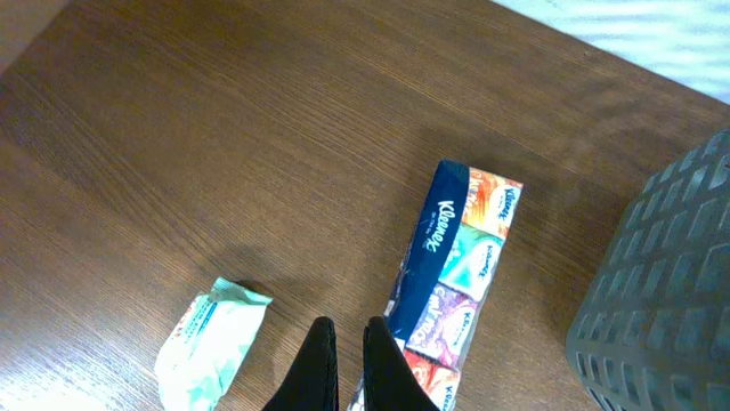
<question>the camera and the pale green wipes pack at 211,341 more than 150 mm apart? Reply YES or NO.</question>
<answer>YES</answer>
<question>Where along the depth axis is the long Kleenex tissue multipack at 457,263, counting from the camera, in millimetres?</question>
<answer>289 mm</answer>
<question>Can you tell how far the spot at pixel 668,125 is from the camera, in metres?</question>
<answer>0.377 m</answer>
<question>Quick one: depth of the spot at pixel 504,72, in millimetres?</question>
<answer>401 mm</answer>
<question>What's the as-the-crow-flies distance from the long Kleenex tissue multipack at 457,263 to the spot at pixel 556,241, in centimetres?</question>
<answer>12.6 cm</answer>
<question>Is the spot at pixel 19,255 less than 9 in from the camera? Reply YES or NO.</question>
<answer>NO</answer>
